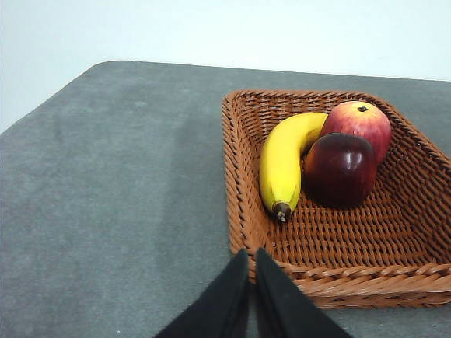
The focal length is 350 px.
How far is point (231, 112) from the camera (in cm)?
36.2
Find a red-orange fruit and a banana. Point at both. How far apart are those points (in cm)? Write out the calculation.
Red-orange fruit: at (360, 120), depth ≈ 34.1 cm
Banana: at (283, 160), depth ≈ 31.4 cm
Offset in the image plane ≈ 8.6 cm
Depth offset = 34.1 − 31.4 = 2.7 cm
Total distance = √(offset in the image plane² + depth offset²) = √(8.6² + 2.7²) = 9.0 cm
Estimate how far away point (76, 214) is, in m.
0.313
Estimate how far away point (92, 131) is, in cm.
44.5
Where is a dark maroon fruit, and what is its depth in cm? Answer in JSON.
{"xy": [340, 169], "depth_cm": 29.8}
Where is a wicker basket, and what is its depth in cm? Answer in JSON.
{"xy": [239, 190], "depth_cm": 24.5}
